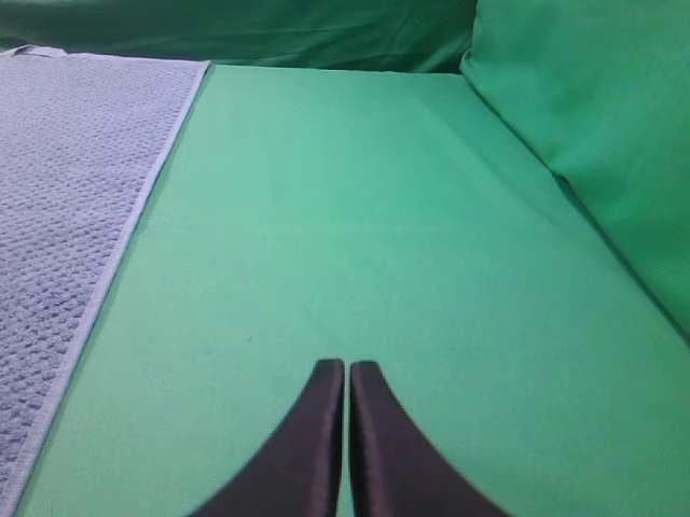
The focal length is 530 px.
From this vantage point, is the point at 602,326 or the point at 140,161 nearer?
the point at 602,326

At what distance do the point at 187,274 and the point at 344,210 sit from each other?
0.431ft

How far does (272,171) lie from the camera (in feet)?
1.491

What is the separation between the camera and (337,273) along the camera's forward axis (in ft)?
1.156

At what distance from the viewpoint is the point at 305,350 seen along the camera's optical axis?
29.8 centimetres

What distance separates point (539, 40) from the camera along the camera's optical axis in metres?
0.497

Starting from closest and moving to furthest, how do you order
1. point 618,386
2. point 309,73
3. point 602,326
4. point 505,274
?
point 618,386, point 602,326, point 505,274, point 309,73

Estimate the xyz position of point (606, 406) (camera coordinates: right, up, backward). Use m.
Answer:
(0.137, -0.085, -0.281)

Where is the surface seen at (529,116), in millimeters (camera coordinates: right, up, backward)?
(179, 124, -518)

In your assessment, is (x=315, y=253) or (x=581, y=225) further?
(x=581, y=225)

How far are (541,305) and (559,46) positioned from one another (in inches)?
9.94

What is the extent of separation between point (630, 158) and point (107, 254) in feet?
1.173

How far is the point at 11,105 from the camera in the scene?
526 mm

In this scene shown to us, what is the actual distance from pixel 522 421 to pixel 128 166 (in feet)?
1.165

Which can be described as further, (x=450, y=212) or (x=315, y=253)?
(x=450, y=212)

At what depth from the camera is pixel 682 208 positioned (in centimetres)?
31.9

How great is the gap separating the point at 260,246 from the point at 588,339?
21.7 cm

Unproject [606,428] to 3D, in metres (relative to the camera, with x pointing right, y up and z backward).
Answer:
(0.132, -0.092, -0.270)

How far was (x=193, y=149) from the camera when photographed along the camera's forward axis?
478 mm

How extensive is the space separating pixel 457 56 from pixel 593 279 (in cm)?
42.4

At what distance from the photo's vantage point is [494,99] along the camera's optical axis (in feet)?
1.923

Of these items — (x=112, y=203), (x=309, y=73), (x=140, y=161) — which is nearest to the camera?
(x=112, y=203)

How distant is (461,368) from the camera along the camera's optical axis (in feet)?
0.966
